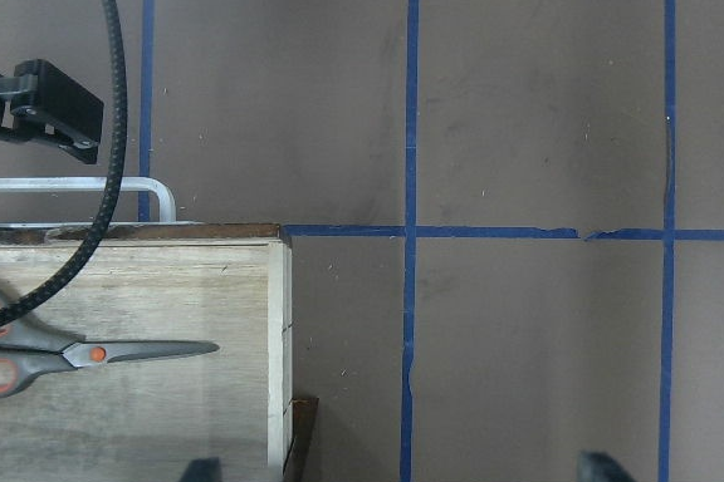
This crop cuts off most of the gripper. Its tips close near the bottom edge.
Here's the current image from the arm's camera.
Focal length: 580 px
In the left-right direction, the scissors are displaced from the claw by 261 mm to the left.
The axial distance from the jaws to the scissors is 245 mm.
